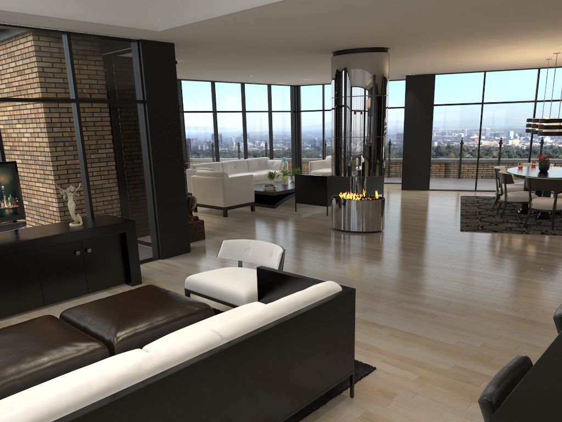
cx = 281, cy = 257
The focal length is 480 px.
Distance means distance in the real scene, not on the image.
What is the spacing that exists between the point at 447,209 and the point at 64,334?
320 inches

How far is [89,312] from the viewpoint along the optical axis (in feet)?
11.3

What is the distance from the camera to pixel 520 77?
35.5 ft

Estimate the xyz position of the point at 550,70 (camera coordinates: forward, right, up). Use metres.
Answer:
(10.60, 5.90, 4.08)

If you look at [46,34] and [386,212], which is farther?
[386,212]

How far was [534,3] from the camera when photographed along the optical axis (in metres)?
4.50

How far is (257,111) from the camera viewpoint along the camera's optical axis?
12822mm

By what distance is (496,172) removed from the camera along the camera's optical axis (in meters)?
9.09

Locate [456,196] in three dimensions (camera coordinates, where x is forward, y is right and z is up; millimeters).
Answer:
(10991, 3990, 1371)

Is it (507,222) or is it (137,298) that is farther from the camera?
(507,222)

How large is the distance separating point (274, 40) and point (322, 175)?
335cm

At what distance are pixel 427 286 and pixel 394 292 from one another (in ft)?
1.35

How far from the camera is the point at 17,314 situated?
15.6 ft

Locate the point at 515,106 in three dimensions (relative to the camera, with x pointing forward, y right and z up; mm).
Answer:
(11011, 5332, 3419)

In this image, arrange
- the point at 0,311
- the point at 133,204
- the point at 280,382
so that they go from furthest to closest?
the point at 133,204 > the point at 0,311 > the point at 280,382

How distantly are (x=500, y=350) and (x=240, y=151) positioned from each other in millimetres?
9980

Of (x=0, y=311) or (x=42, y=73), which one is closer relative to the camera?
(x=0, y=311)

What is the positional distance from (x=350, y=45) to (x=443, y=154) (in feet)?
19.3

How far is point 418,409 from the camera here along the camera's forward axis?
300 centimetres

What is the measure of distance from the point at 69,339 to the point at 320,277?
314 centimetres

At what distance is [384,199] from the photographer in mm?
7653

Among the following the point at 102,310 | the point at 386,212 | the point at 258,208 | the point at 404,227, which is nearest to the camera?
the point at 102,310

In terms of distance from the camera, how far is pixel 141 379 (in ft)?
6.41
